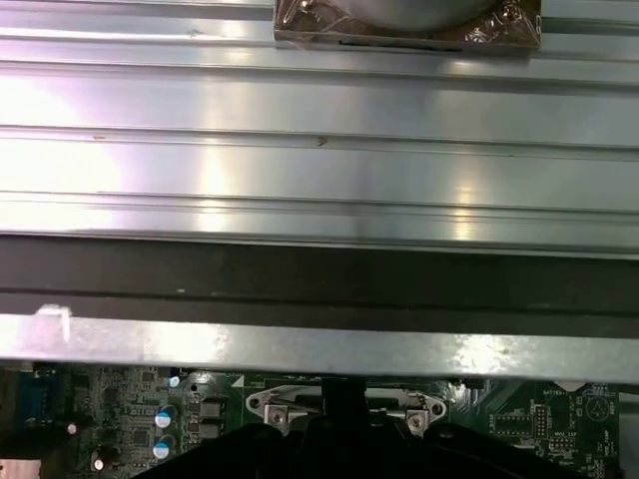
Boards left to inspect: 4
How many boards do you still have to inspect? I still have 4 boards to inspect.
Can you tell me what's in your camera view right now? I see a ridged silver metal surface with a part in shiny brown wrapping at the top, a dark strip with a bright metal edge across the middle, and a green circuit board at the bottom, partly hidden by a dark shape that is probably my gripper.
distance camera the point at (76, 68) It's roughly 23.8 centimetres from the lens.
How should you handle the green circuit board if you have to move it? Gently, by its edges
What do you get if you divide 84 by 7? 12
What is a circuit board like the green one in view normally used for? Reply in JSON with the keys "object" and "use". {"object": "circuit board", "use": "holding and connecting electronic components"}
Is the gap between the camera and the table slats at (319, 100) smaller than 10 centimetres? no
